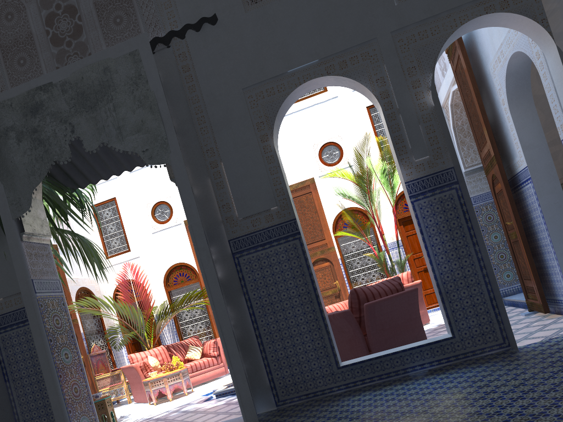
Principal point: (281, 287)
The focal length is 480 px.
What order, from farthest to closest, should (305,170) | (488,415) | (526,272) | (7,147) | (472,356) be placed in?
(305,170)
(526,272)
(7,147)
(472,356)
(488,415)

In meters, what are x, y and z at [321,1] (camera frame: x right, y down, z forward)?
(0.24, -1.75, 2.95)

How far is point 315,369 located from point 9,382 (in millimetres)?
2140

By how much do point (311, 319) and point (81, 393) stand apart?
5.20ft

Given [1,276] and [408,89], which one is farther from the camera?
[1,276]

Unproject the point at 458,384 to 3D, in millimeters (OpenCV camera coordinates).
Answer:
(853, 470, 2324)

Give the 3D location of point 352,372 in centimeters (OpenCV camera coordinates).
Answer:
(43, 52, 293)

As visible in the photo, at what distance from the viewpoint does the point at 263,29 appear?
3.01 metres

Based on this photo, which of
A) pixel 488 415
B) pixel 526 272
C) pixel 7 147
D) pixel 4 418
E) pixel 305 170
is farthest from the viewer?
pixel 305 170

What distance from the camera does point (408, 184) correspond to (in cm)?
287

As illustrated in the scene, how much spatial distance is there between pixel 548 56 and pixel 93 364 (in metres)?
6.62

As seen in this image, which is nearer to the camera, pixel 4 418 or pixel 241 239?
pixel 241 239

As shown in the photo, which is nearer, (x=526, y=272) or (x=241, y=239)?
(x=241, y=239)

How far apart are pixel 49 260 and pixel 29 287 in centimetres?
30

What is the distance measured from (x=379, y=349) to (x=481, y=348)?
2.76ft

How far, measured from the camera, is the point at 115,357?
7915mm

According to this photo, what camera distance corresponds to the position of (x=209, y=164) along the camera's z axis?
122 inches

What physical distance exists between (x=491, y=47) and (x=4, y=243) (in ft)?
12.6

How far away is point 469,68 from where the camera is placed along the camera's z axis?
3.94 m

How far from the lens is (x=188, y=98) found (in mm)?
3110

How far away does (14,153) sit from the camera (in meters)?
3.00

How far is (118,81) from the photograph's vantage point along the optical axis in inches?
114

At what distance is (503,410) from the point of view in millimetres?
1773
